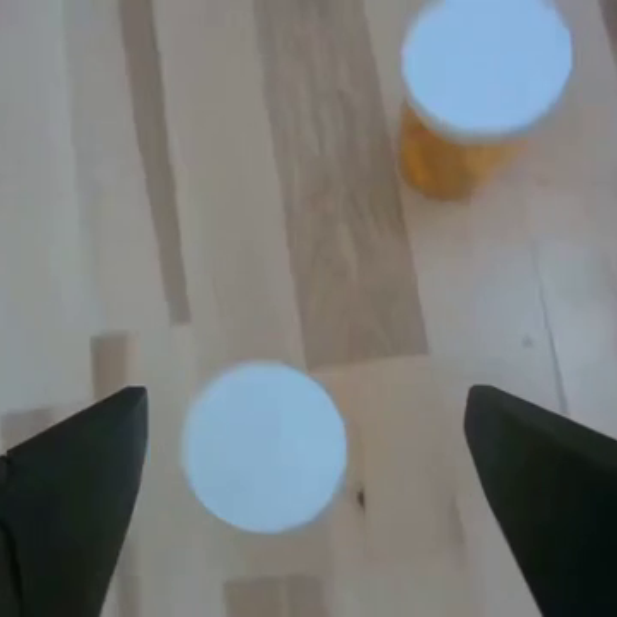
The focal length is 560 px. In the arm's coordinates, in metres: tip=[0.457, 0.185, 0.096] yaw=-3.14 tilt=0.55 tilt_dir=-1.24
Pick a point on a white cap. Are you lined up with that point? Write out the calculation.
White cap: at (487, 48)
Where the gripper would land: (324, 404)
Gap right in the picture ≈ 0.046 m
Gap up in the picture ≈ 0.098 m
Picture right, in the arm's axes = (cos(yaw), sin(yaw)) = (cos(-3.14), sin(-3.14)) = (-1.000, -0.002)
Picture up, in the arm's axes = (-sin(yaw), cos(yaw)) = (0.002, -1.000)
Move = gap right × picture right + gap up × picture up = 0.046 × (-1.000, -0.002) + 0.098 × (0.002, -1.000) = (-0.046, -0.098) m
New position = tip + move = (0.457, 0.185) + (-0.046, -0.098) = (0.411, 0.087) m
Length of the move = √((-0.046)² + (-0.098)²) = 0.108 m
Lined up (within 0.02 m)? 0.108 ≥ 0.02, so no
